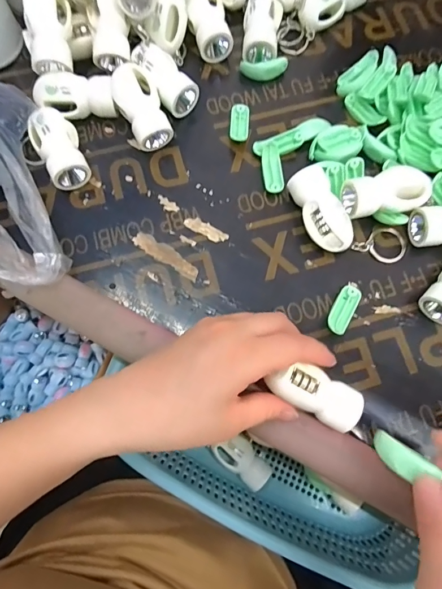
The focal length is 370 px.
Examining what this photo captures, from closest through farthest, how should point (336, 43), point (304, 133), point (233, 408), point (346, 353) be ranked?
point (233, 408), point (346, 353), point (304, 133), point (336, 43)

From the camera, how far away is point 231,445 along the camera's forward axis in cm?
38.3

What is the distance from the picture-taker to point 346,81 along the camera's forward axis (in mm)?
332

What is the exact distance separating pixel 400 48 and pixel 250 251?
252mm

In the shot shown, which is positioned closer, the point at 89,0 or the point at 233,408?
the point at 233,408

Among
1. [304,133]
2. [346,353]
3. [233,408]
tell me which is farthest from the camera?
[304,133]

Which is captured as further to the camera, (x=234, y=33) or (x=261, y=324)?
(x=234, y=33)

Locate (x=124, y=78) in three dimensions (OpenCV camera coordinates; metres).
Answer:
(-0.076, -0.171, 0.297)

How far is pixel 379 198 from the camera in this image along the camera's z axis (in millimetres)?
281

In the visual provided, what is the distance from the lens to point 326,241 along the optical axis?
0.927ft

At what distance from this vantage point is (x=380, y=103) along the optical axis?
0.320 m

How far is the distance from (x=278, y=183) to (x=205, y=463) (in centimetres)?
27.9

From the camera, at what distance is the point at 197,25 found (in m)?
0.323

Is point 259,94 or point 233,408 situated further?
point 259,94

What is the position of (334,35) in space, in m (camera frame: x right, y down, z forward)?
(0.107, -0.243, 0.352)

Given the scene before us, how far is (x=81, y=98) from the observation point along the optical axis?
0.993 ft

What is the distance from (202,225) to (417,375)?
0.200 metres

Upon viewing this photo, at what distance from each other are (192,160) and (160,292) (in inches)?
4.68

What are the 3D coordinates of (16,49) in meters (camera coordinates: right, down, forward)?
(-0.181, -0.217, 0.332)

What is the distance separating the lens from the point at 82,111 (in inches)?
12.21

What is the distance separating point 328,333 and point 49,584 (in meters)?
0.265

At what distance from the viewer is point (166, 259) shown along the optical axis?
298 millimetres

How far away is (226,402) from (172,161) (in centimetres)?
20.9
